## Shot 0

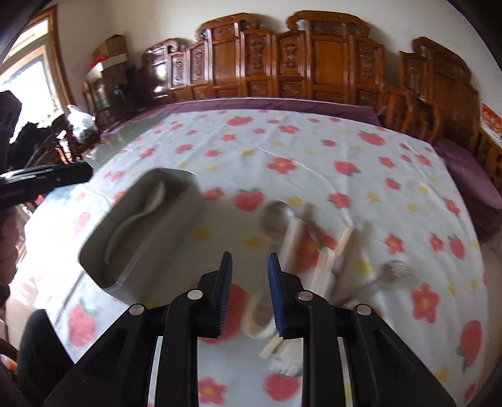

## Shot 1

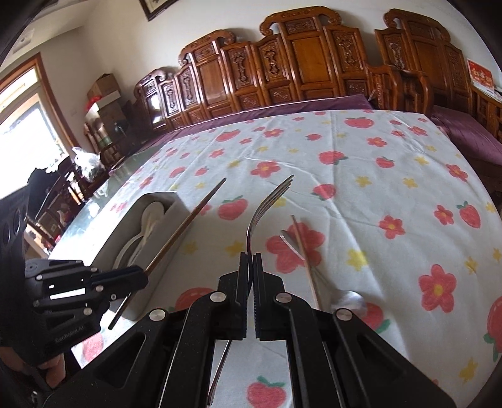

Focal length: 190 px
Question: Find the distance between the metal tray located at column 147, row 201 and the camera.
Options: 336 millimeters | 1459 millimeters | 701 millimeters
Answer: 336 millimeters

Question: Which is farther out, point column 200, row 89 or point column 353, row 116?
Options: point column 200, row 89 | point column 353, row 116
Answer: point column 200, row 89

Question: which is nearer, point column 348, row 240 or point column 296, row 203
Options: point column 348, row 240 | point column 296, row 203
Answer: point column 348, row 240

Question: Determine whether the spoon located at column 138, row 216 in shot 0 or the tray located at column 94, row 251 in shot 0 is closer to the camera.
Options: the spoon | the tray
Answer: the tray

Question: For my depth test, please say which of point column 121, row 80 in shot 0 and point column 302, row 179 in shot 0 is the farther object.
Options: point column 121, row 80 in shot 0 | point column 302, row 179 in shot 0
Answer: point column 121, row 80 in shot 0

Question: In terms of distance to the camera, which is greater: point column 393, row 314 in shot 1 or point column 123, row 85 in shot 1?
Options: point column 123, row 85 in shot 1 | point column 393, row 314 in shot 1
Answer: point column 123, row 85 in shot 1

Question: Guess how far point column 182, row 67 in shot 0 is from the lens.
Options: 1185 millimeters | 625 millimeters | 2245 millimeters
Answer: 1185 millimeters

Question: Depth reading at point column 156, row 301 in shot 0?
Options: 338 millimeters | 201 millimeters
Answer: 201 millimeters

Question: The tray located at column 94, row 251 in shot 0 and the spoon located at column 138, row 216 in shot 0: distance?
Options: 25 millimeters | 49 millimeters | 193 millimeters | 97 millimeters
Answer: 97 millimeters

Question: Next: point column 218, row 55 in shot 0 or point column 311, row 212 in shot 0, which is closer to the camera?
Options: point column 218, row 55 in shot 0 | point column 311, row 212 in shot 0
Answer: point column 311, row 212 in shot 0

